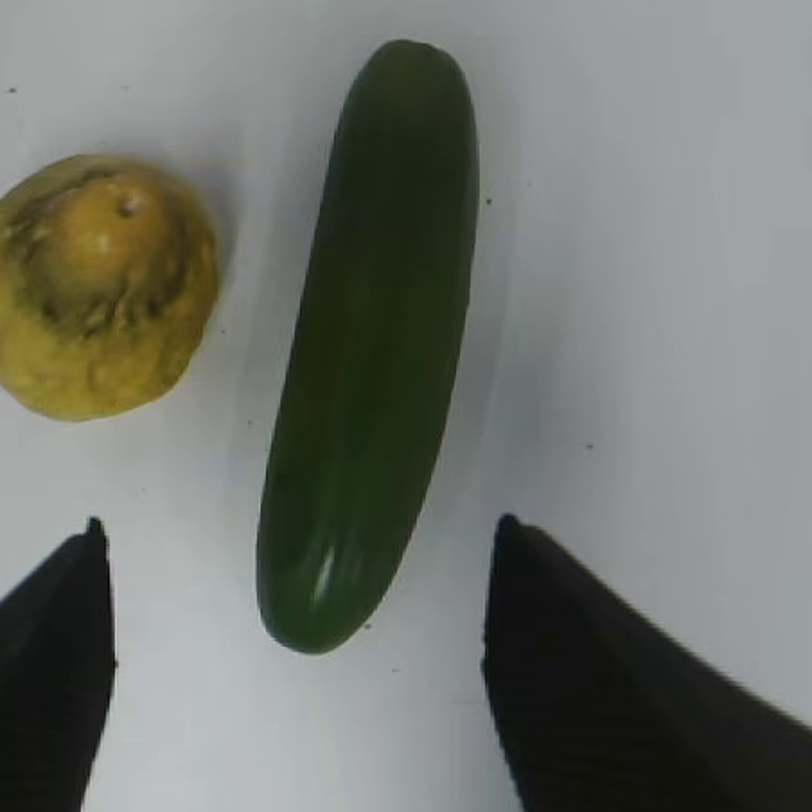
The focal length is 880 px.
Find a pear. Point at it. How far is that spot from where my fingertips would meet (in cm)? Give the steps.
Where the fingertips would meet: at (301, 583), depth ≈ 12.1 cm
Pear: at (85, 284), depth ≈ 20.4 cm
Forward = object depth - fingertip depth = 20.4 - 12.1 = 8.3 cm
Right of the fingertips ≈ -5.1 cm
Down from the fingertips ≈ -5.2 cm
Total distance = sqrt(forward^2 + right^2 + down^2) = sqrt(8.3^2 + (-5.1)^2 + (-5.2)^2) = 11.0 cm
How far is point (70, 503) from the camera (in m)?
0.271
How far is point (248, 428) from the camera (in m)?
0.274
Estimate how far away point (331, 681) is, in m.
0.269
